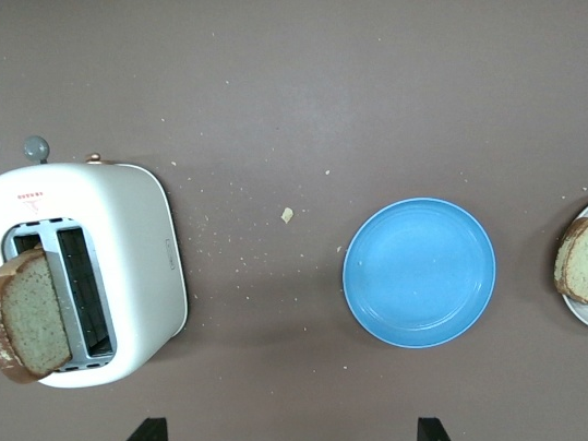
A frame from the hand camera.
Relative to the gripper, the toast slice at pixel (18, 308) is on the left.
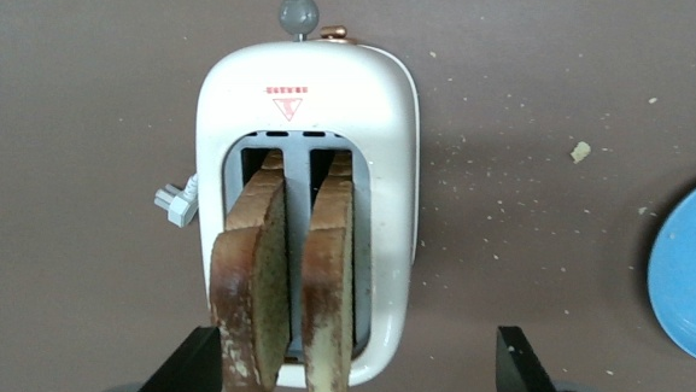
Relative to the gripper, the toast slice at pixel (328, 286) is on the left.
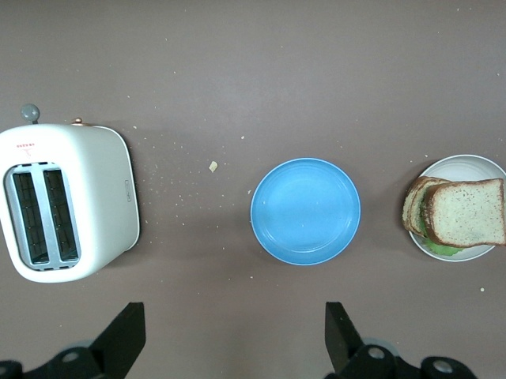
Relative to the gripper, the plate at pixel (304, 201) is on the right.
